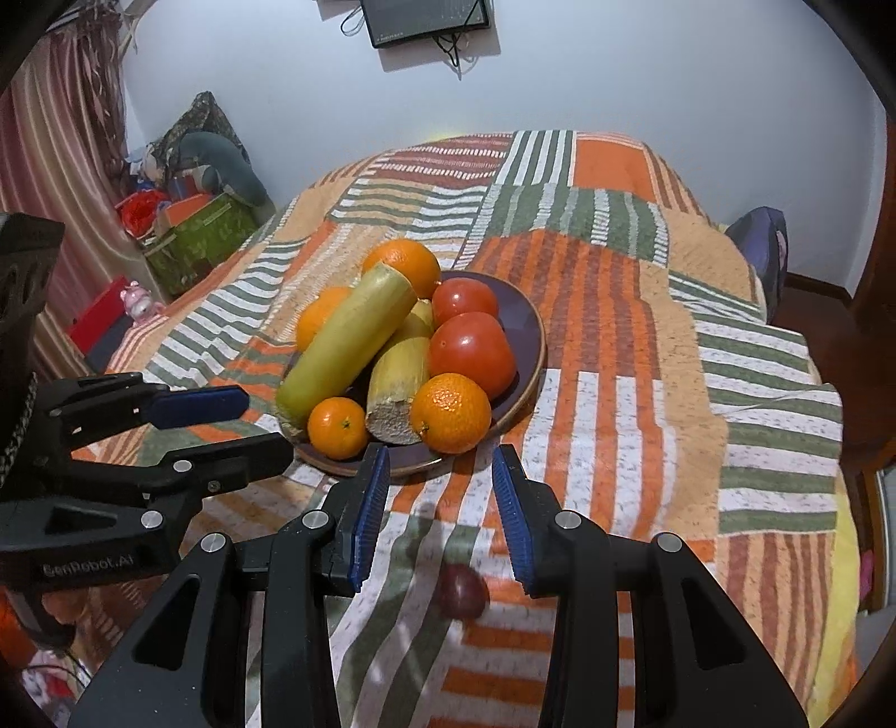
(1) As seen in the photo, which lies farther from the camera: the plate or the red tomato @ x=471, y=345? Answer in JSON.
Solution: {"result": "plate"}
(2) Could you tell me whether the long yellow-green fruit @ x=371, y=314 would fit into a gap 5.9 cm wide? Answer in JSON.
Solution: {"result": true}
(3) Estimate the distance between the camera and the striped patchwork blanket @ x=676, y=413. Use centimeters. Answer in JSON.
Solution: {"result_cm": 16.5}
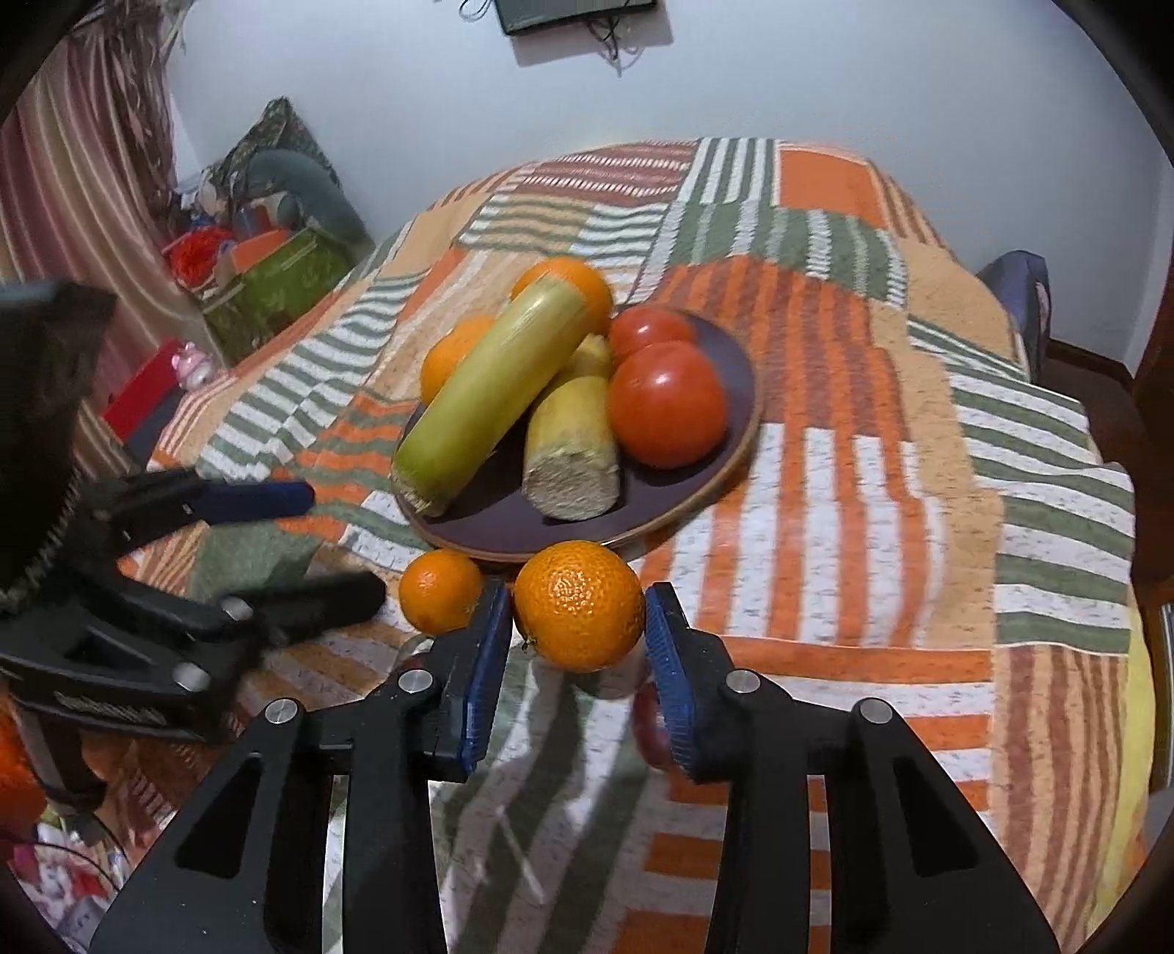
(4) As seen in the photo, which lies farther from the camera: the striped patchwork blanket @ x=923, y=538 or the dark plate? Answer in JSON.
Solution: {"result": "dark plate"}
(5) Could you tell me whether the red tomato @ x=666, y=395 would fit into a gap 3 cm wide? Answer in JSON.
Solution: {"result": false}
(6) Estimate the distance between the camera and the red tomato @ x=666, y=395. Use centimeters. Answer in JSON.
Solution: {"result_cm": 16.2}
